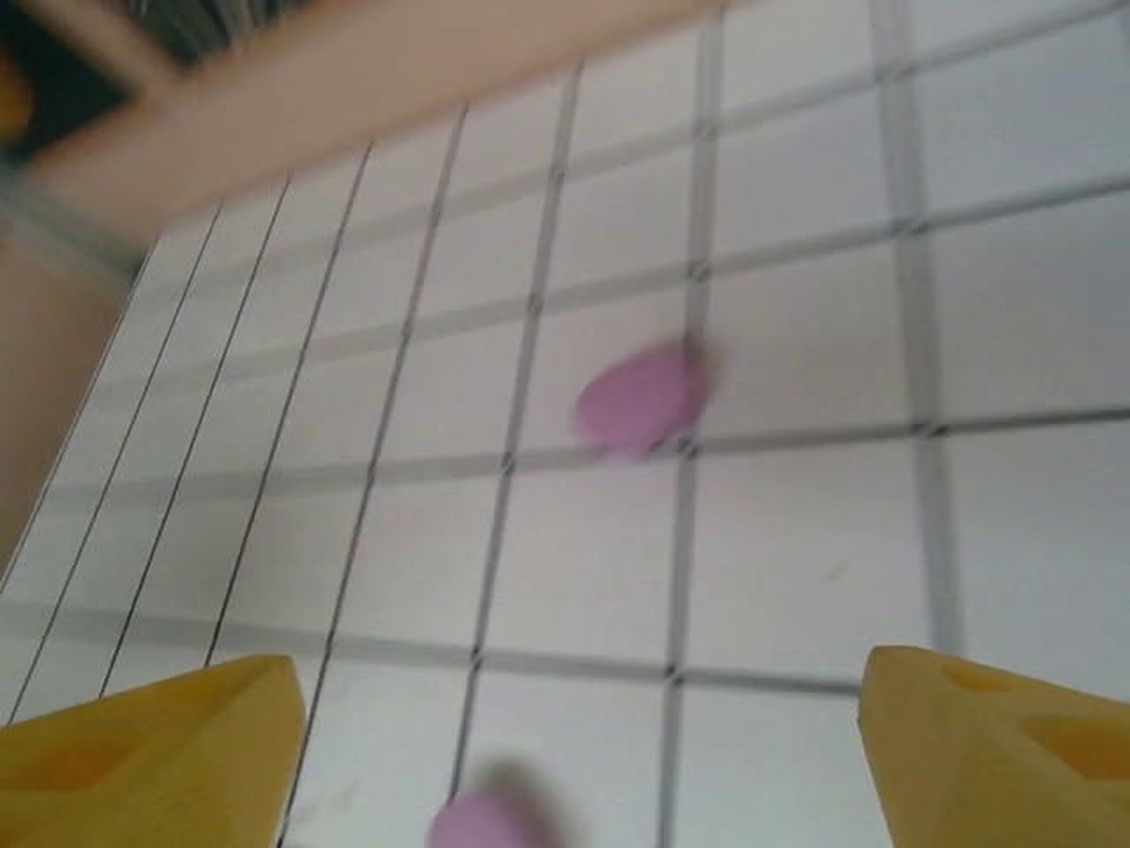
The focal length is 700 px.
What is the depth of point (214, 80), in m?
0.55
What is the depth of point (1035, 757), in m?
0.06
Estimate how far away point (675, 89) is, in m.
0.43
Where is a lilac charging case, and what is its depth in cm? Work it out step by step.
Position in the image: (648, 398)
Endpoints: (583, 434), (704, 369)
Span in pixels = √((704 - 583)² + (434 - 369)²) = 137 px
Physical span ≈ 6.5 cm
Distance from the camera = focal length · physical span / span in pixels = 700 · 6.5 / 137 = 33.2 cm
